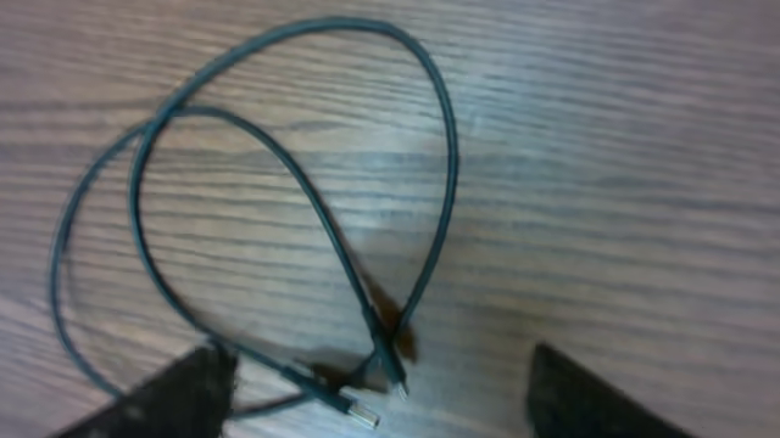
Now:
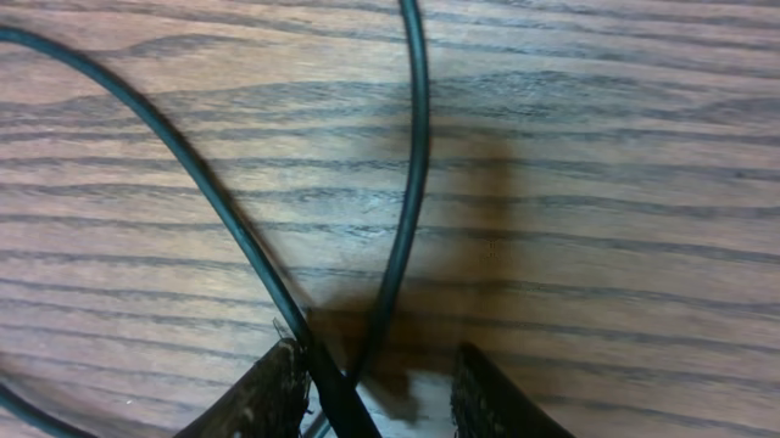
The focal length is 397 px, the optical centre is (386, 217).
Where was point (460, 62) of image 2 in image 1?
[475, 148]
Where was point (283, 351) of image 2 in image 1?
on the gripper
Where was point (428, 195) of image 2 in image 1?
[453, 218]
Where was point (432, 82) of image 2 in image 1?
[459, 157]
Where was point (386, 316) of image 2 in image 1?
[426, 285]
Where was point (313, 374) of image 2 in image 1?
on the gripper
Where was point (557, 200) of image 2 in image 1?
[524, 225]
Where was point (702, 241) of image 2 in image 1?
[600, 251]
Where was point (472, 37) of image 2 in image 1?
[482, 135]
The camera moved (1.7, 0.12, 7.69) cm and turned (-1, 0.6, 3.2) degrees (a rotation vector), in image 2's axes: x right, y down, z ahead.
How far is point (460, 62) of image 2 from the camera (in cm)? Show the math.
Same point in image 1: (475, 148)
Lens distortion: small
Corrected for the turn = (475, 148) rotated by (1, -0.6, -3.2) degrees = (467, 136)
Parallax in y = 136 - 62 = 74 px
Pixels from centre = 136 - 217 = -81 px
Depth = (focal length * move down - pixels from centre * move ahead) / parallax = (397 * 0.12 - (-81) * 7.69) / 74 = (47.64 - (-622.89)) / 74 = 670.53 / 74 = 9.1 cm
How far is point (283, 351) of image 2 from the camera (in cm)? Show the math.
Same point in image 1: it moves with the camera, so can't triangulate
Depth by eye: about 8.4 cm
